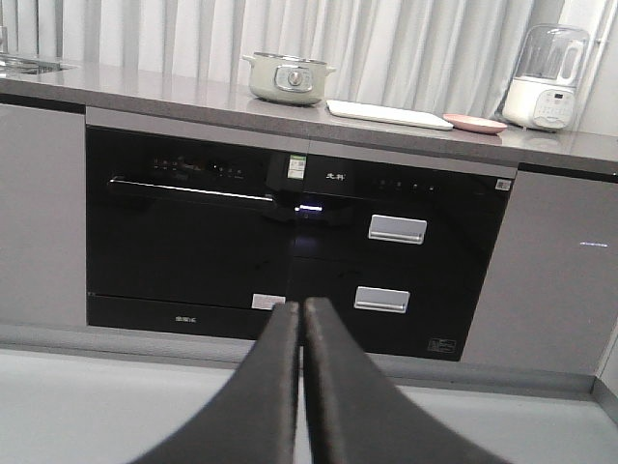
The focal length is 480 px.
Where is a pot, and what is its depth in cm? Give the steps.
Position in the image: (282, 77)
Endpoints: (283, 101), (290, 56)
Size in pixels = sqrt((290 - 283)**2 + (101 - 56)**2) = 46 px
True size ~ 13.1 cm
Depth = focal length * true size / size in pixels = 480 * 13.1 / 46 = 136.7 cm
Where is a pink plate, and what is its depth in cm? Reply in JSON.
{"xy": [468, 123], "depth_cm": 146.7}
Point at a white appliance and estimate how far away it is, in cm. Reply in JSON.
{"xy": [539, 101], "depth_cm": 169.0}
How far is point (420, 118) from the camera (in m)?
1.537
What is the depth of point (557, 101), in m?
1.693
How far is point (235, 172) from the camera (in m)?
1.317
